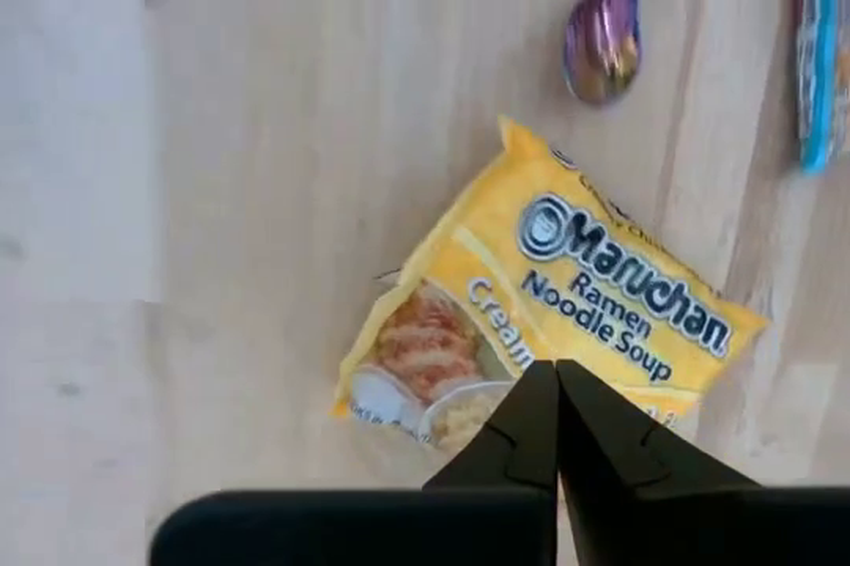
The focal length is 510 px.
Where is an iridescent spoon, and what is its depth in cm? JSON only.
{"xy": [603, 33], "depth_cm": 17.2}
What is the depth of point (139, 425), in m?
0.174
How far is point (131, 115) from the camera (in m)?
0.148
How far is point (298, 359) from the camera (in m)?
0.187
